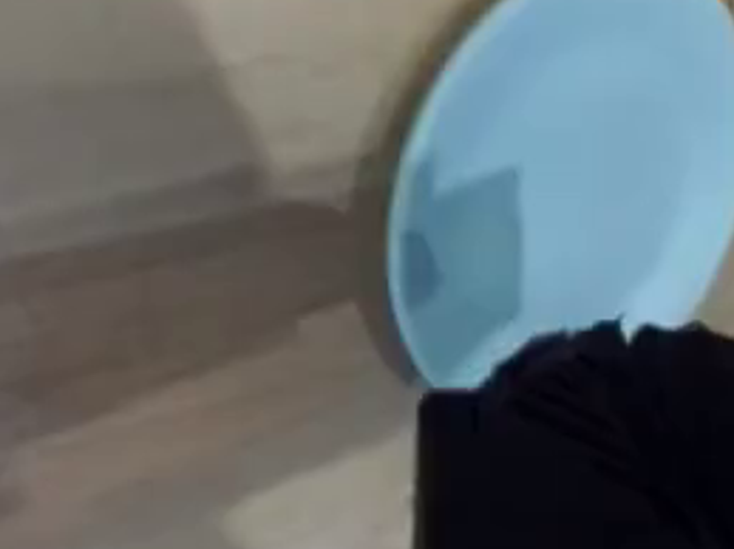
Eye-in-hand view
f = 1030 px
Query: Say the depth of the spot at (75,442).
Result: I'd estimate 19.9 cm.
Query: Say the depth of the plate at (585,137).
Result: I'd estimate 24.1 cm.
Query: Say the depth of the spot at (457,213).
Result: I'd estimate 22.8 cm.
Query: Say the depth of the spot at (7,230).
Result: I'd estimate 17.8 cm.
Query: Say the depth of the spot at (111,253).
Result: I'd estimate 19.0 cm.
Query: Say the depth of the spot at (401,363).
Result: I'd estimate 23.9 cm.
